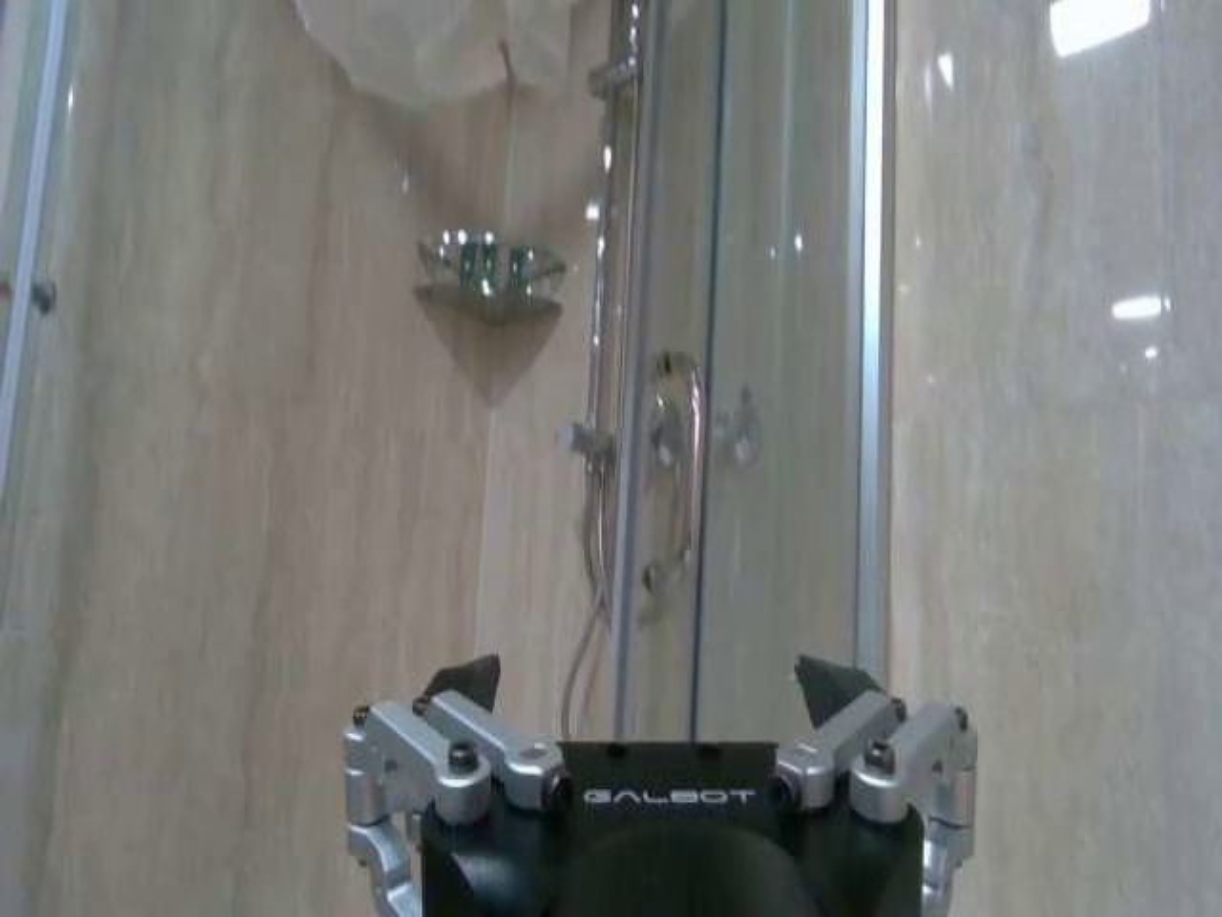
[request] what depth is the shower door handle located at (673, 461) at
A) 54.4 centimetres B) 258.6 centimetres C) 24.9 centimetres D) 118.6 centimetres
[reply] A
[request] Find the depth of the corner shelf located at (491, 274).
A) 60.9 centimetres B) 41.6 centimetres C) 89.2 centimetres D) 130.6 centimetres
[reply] D
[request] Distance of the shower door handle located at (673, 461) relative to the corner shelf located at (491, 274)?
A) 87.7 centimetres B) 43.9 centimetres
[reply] A
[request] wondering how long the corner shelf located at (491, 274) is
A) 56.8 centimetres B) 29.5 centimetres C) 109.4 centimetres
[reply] B
